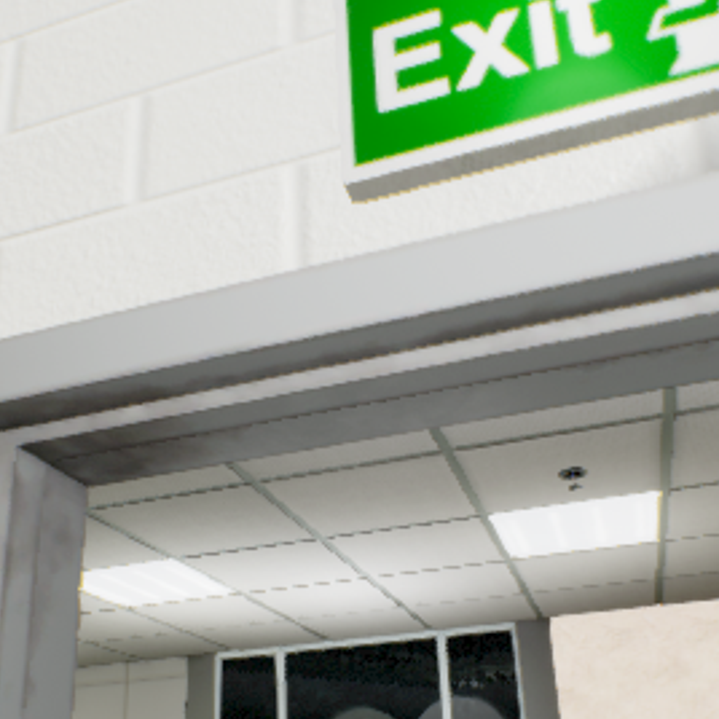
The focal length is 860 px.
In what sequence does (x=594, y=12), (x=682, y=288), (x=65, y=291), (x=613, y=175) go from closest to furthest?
(x=682, y=288) → (x=613, y=175) → (x=594, y=12) → (x=65, y=291)

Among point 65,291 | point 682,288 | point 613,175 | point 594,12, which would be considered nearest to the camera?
point 682,288

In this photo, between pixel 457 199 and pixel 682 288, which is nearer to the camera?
pixel 682 288

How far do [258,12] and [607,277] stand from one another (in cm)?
60

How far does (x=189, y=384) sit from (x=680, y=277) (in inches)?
19.4

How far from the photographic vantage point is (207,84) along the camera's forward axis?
111 cm

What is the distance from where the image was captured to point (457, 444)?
4.00 m

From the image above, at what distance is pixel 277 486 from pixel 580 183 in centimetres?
365

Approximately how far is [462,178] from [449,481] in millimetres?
3602

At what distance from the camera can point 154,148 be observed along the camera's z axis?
1090mm

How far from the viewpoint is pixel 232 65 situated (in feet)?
3.65

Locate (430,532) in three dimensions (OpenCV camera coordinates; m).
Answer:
(0.43, 1.07, 5.13)

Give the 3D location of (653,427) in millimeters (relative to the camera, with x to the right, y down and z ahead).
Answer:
(1344, 337, 3944)

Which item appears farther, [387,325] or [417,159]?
[417,159]

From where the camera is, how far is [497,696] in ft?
23.7

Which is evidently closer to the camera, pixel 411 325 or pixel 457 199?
pixel 411 325

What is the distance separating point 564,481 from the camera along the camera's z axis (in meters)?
4.48

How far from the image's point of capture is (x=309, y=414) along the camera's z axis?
95 centimetres

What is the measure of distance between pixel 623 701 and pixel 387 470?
13.3 ft

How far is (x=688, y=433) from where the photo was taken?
401cm

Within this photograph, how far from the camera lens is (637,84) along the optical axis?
87 centimetres

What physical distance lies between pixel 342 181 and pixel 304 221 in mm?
64

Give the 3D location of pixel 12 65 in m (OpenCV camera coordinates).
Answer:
(-0.47, -0.38, 1.25)
